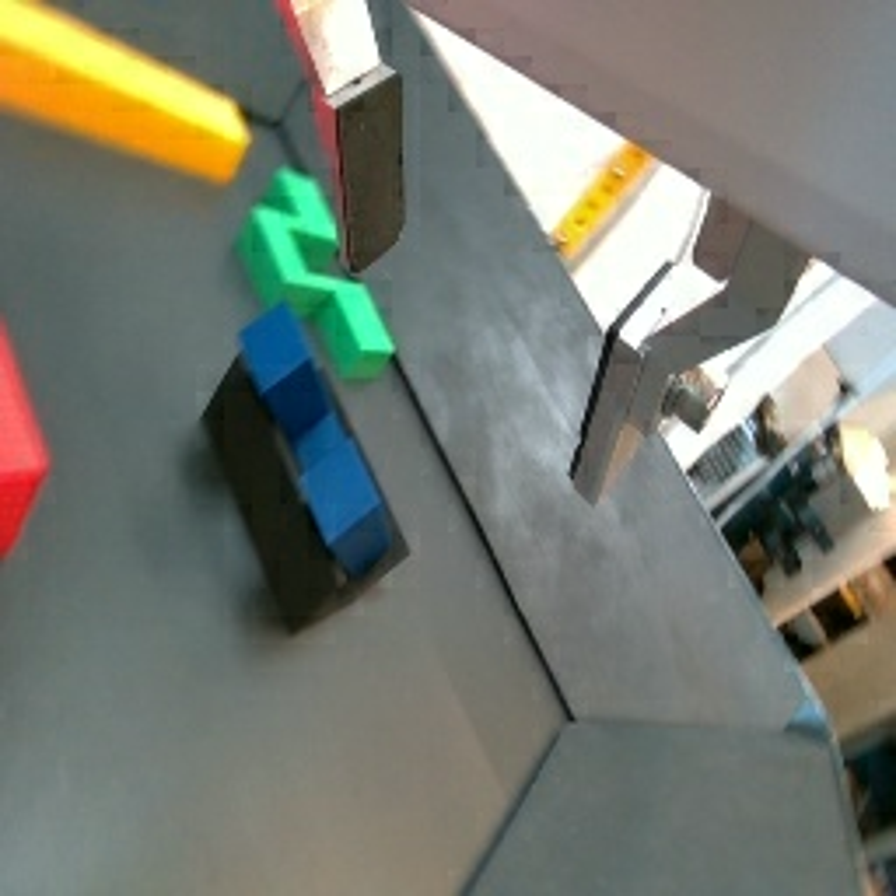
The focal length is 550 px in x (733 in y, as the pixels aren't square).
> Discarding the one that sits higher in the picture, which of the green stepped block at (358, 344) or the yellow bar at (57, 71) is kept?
the green stepped block
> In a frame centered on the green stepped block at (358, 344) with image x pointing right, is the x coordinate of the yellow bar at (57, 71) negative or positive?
negative
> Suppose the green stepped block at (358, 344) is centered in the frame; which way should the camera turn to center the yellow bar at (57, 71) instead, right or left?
left
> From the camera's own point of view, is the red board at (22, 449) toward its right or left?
left
